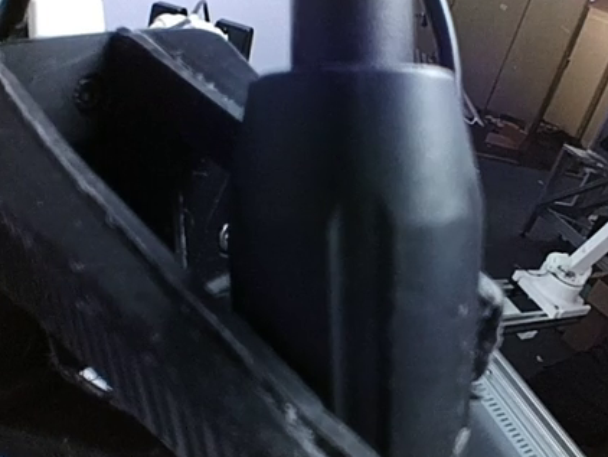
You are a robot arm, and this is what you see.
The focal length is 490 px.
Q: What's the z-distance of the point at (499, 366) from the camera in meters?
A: 0.79 meters.
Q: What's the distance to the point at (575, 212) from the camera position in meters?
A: 3.33 meters.
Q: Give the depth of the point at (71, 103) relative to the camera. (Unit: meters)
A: 0.08 meters.
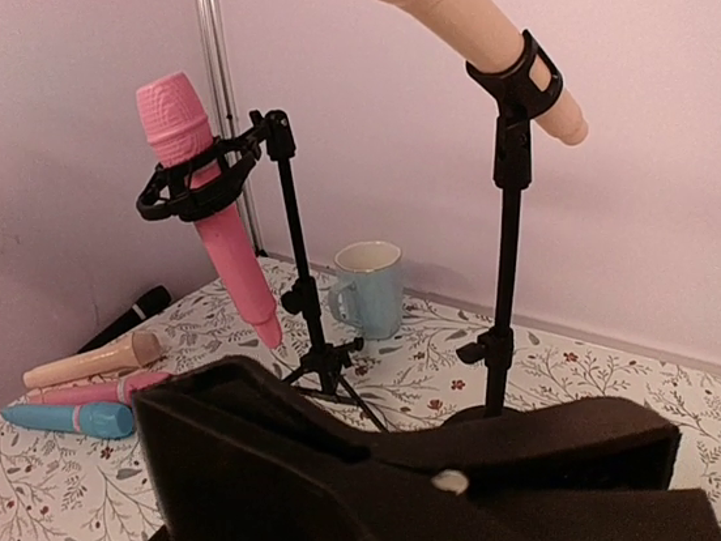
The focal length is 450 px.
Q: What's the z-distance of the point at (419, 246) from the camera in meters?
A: 0.67 meters.
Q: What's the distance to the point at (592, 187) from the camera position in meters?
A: 0.47 meters.
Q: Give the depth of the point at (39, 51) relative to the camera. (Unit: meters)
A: 0.50 meters.
